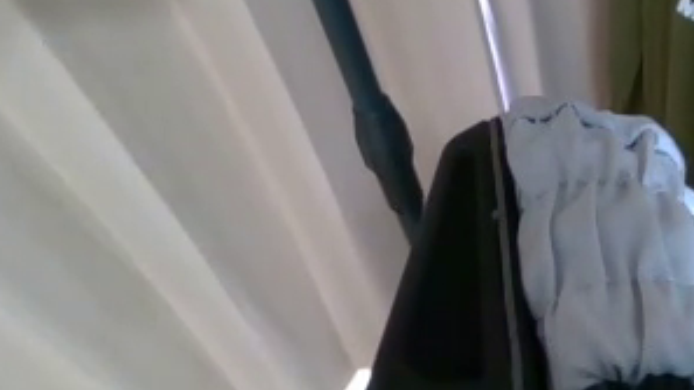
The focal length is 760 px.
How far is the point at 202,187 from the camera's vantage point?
809 mm

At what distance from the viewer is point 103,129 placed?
28.95 inches

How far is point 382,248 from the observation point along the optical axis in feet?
3.045

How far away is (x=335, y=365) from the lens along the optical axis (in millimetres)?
1096

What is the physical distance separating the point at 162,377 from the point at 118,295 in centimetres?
18.5

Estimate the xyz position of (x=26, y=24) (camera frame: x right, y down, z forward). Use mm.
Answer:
(-251, -137, 649)

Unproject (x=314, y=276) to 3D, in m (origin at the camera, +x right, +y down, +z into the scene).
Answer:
(-0.034, 0.099, 0.943)

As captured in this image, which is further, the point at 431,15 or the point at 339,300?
the point at 339,300

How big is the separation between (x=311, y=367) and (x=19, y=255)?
0.425 metres

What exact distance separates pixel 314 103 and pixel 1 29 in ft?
0.887

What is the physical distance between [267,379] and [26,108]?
1.749ft

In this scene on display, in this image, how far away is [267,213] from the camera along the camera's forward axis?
33.44 inches

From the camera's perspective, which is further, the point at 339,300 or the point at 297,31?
the point at 339,300

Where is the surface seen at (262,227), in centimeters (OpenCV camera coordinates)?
(-8.8, 3.6, 86.7)

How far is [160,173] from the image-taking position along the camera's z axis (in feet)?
2.579

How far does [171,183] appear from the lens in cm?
79.6

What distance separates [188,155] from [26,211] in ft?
0.540

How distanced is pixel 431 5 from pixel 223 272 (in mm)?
402

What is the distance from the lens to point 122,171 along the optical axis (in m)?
0.775

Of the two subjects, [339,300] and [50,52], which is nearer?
[50,52]

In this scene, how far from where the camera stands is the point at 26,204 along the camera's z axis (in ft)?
2.569
